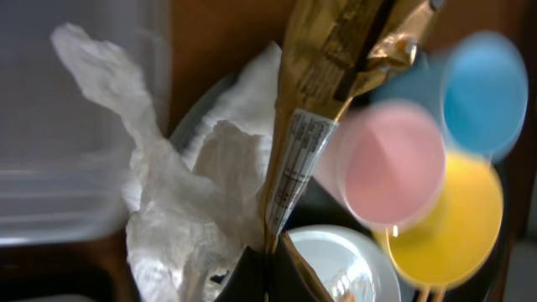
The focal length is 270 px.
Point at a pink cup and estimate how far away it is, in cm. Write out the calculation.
Location: (381, 169)
Endpoints: (356, 217), (420, 107)
Apparent size = √((420 - 356)² + (217 - 107)²) = 127 px
Actual size ≈ 7.9 cm
Depth = focal length · actual size / apparent size = 270 · 7.9 / 127 = 16.8 cm
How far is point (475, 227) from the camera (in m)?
0.253
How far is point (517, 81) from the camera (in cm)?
18.5
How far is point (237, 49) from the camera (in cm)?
22.1
